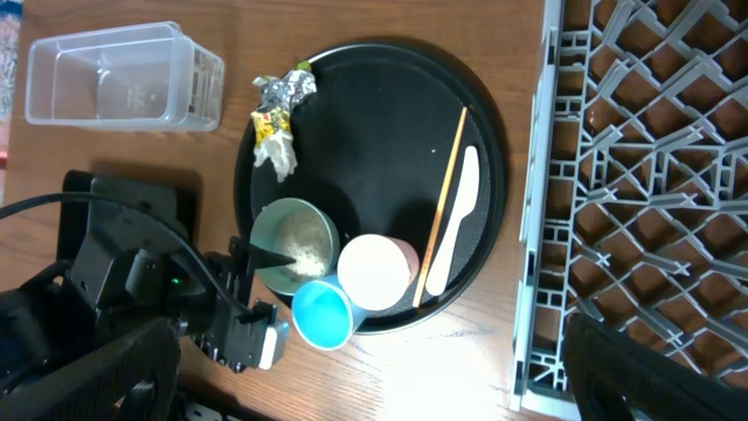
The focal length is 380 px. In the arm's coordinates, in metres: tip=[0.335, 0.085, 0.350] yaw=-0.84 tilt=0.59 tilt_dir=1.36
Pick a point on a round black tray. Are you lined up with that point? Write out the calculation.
Round black tray: pixel (375, 123)
Going straight down, the gripper lands at: (486, 253)
Error right in the image ≈ -0.134 m
Error up in the image ≈ 0.158 m
Image right, in the arm's axes = (cos(yaw), sin(yaw)) = (cos(-0.84), sin(-0.84)) = (0.667, -0.745)
Image up, in the arm's axes = (-sin(yaw), cos(yaw)) = (0.745, 0.667)
Move = error right × image right + error up × image up = -0.134 × (0.667, -0.745) + 0.158 × (0.745, 0.667) = (0.028, 0.205) m
New position = tip + move = (0.335, 0.085) + (0.028, 0.205) = (0.363, 0.290) m
Length of the move = √(0.028² + 0.205²) = 0.207 m
Lined up (within 0.02 m)? 0.207 ≥ 0.02, so no
